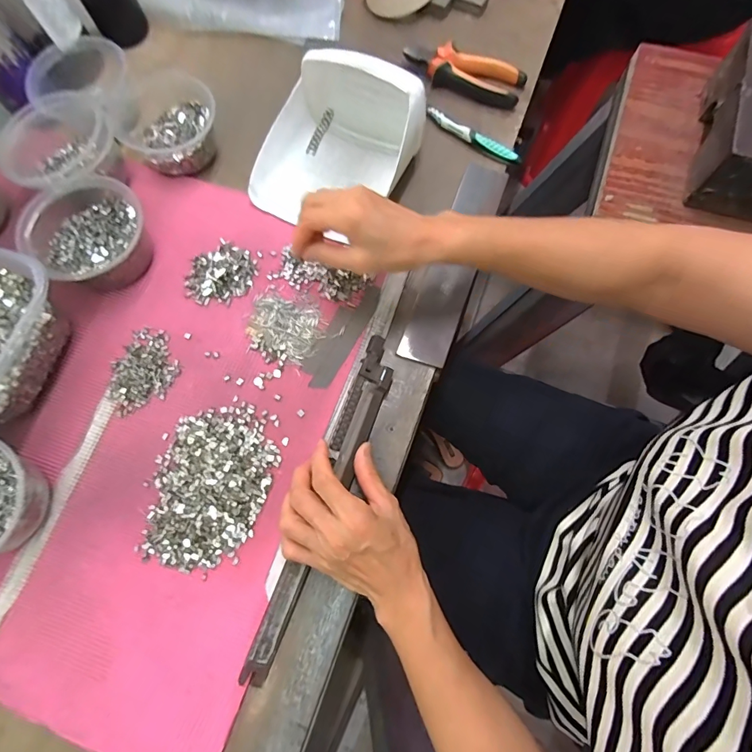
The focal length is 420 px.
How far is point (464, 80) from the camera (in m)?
0.502
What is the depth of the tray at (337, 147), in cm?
45.2
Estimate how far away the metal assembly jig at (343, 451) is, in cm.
37.6
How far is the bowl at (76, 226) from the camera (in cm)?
43.2
